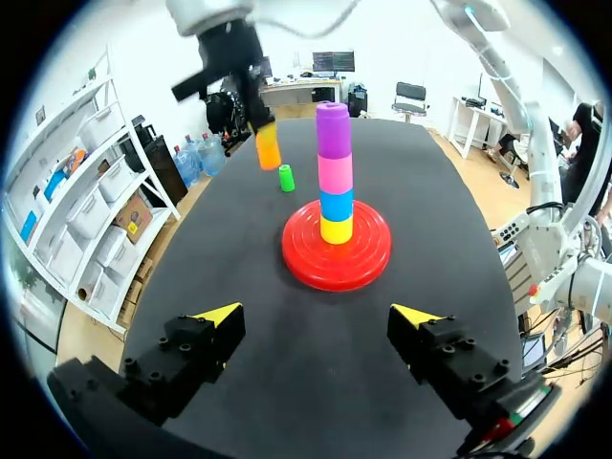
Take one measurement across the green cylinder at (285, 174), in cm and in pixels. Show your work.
Physical span ≈ 6.1 cm
Edge pixels: (284, 164), (288, 193)
Span in pixels = √((288 − 284)² + (193 − 164)²) = 29 px
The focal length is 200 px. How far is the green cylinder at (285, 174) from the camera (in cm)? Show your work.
Distance = focal length × physical span ÷ span in pixels = 200 × 6.1 ÷ 29 = 42.1 cm
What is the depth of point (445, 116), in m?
1.982
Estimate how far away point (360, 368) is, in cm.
19.5
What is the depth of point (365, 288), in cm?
26.7
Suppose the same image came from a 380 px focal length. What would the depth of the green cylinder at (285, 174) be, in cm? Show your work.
Distance = focal length × physical span ÷ span in pixels = 380 × 6.1 ÷ 29 = 79.9 cm
